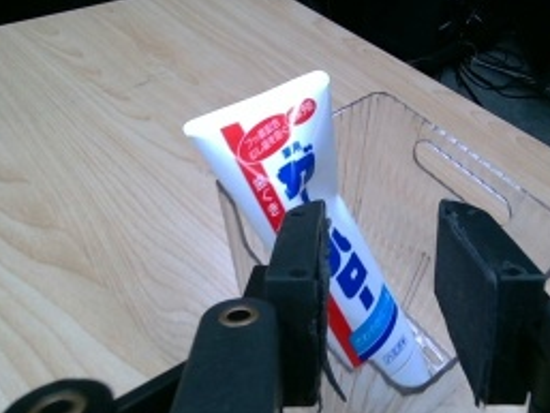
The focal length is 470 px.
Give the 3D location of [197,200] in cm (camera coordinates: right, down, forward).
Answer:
(-4.9, -0.4, 31.9)

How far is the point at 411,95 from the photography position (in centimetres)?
40.8

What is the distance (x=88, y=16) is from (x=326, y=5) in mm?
1097

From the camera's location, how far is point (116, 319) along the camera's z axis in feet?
0.85

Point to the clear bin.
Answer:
(536,230)

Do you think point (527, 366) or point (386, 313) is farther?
point (386, 313)

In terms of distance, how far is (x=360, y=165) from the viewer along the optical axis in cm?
23.2

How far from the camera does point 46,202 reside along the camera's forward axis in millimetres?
316

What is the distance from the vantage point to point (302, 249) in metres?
0.08

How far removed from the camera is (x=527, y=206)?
0.17 m

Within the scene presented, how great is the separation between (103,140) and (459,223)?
319 mm

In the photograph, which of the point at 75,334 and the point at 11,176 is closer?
the point at 75,334

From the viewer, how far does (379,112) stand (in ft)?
0.69

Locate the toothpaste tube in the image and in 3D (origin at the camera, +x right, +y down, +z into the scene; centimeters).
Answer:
[300, 157], at (1.0, -1.8, 17.4)

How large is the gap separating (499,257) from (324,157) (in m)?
0.12

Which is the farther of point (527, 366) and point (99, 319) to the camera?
point (99, 319)

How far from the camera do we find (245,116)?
0.17m

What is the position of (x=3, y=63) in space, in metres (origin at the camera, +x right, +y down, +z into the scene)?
(-0.223, -0.120, 0.422)
